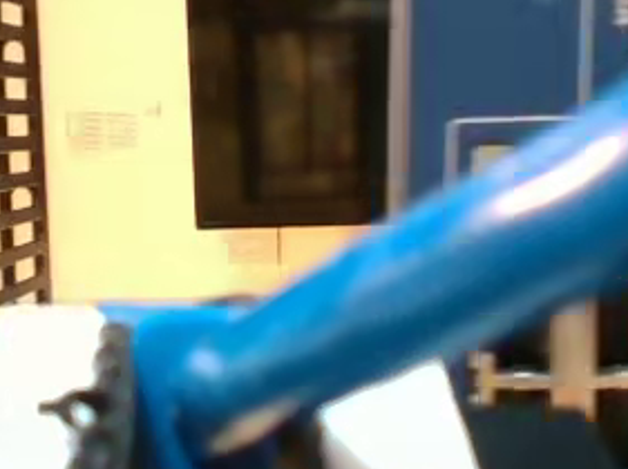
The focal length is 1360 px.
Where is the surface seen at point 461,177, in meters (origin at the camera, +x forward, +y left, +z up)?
(0.177, -0.019, 0.007)

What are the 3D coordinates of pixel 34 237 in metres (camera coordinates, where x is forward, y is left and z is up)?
(0.561, 0.116, -0.001)

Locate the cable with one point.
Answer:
[566,195]

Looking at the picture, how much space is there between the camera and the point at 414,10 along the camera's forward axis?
0.176 meters

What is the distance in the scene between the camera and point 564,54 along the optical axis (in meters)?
0.176

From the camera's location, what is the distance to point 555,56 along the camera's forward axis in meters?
0.176

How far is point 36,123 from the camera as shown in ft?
1.867

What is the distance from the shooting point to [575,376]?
179mm

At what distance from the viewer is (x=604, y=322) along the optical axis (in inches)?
7.03

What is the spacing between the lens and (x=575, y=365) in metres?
0.179

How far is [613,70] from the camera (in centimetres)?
17.6
